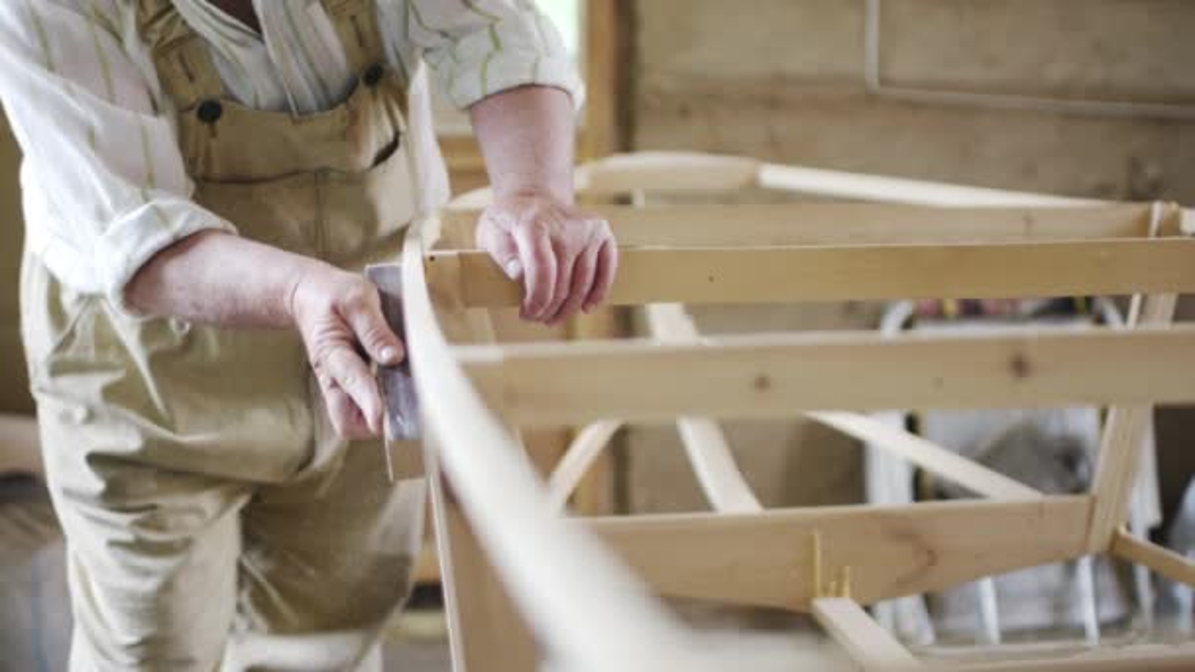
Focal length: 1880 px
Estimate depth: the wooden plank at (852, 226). 6.6ft
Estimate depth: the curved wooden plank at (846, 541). 6.2ft
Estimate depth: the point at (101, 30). 5.3ft
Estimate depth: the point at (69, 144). 5.2ft
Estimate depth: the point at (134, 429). 5.8ft
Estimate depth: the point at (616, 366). 4.2ft
